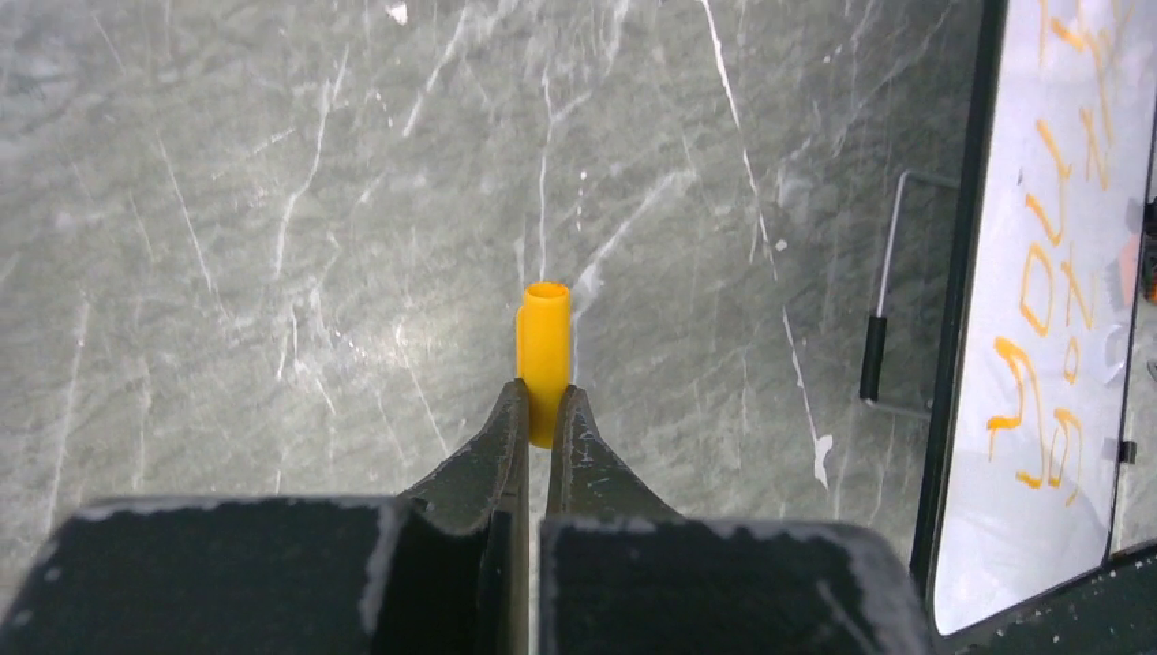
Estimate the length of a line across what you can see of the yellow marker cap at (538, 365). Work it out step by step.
Real size ~ 1.3 cm
Edge pixels: (517, 365), (570, 365)
Apparent size = 570 - 517 = 53 px
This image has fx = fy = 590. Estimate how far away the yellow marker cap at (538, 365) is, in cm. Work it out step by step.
Distance = focal length * real size / apparent size = 590 * 1.3 / 53 = 14.5 cm
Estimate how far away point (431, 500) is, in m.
0.079
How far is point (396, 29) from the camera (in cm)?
32.7
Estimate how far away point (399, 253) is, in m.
0.326
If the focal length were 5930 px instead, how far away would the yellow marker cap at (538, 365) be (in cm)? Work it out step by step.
Distance = focal length * real size / apparent size = 5930 * 1.3 / 53 = 145.5 cm
